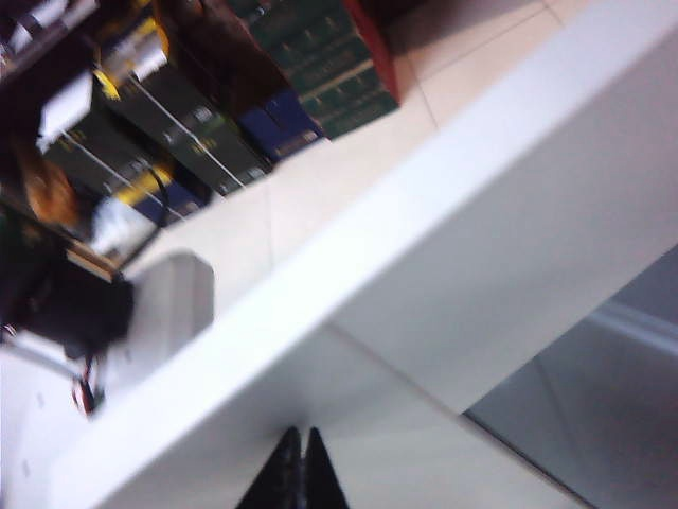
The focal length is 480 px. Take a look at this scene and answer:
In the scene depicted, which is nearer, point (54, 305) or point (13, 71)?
point (54, 305)

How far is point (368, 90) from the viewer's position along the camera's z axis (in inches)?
51.72

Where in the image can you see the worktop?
(445,265)

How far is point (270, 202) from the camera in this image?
141.6cm

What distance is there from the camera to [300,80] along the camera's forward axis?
51.70 inches

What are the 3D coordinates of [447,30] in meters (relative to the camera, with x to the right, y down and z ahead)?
(0.293, -0.637, 1.387)

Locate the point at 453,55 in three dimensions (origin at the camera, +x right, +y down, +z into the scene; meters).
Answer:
(0.295, -0.535, 1.313)

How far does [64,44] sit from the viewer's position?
1447 mm

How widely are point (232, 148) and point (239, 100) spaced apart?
16.8cm

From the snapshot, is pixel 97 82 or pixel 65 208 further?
pixel 65 208

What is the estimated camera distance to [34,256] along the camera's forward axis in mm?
274

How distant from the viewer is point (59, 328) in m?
0.302

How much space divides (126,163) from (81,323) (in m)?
1.243

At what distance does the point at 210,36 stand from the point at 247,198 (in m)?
0.485

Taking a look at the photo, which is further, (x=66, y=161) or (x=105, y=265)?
(x=66, y=161)

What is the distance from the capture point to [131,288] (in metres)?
0.362

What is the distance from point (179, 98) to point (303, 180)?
0.403 meters

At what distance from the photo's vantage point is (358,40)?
1.218 meters
